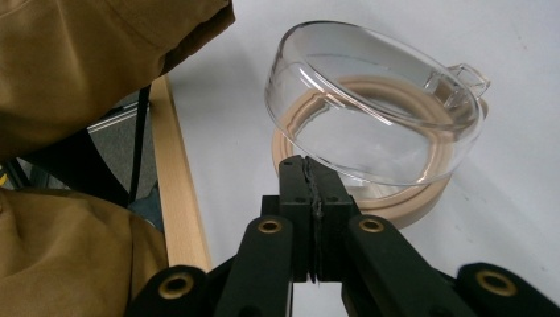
Depth-wise, how much farther is the spot at <491, 38> than the spot at <247, 201>? In centimetres, please. Leave out the unit.

4.8

Depth-wise, how much farther is the spot at <332, 19> than the spot at <204, 151>? In centimetres, please. Leave out the unit.

7.1

Depth-wise, how much farther is the spot at <119, 219> than the spot at <48, 87>? In centimetres, please. Leave out the unit.

3.3

So how far away from us is the spot at <175, 243> in this picture? In centimetres, please. Leave out the unit.

21.4

